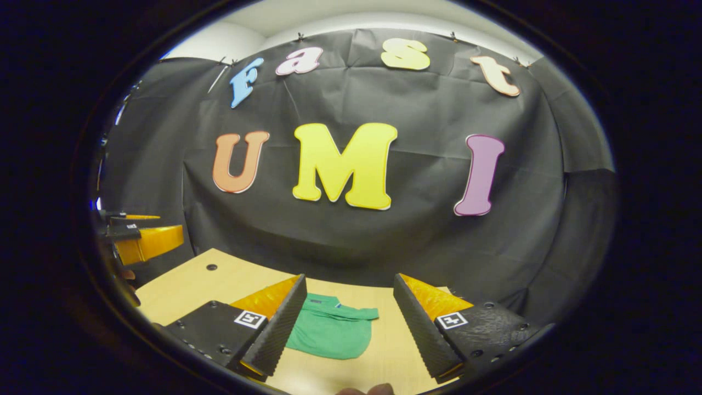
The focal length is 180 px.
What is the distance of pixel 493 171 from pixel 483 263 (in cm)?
39.8

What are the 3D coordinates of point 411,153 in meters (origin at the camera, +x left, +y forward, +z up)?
(-0.191, 0.526, 0.178)

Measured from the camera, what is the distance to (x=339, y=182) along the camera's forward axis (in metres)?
0.589

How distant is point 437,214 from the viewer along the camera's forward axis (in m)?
0.534

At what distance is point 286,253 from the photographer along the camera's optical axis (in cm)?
67.8

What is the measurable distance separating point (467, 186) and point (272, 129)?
30.29 inches

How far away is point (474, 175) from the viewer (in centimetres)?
46.9

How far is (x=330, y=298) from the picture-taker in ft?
1.707

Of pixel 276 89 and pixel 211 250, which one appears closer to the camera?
pixel 276 89

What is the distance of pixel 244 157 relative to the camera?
0.636 metres

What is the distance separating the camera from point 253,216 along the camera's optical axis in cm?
65.6

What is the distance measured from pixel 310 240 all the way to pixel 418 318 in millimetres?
595

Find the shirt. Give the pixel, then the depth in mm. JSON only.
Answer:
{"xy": [332, 329], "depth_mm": 371}

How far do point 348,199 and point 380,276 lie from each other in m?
0.365

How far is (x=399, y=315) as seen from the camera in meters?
0.451

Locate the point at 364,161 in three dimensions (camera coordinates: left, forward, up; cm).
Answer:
(-4.1, 56.4, 15.0)

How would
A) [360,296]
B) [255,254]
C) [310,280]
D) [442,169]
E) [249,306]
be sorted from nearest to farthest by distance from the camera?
[249,306]
[442,169]
[360,296]
[310,280]
[255,254]

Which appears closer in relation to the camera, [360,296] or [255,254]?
[360,296]
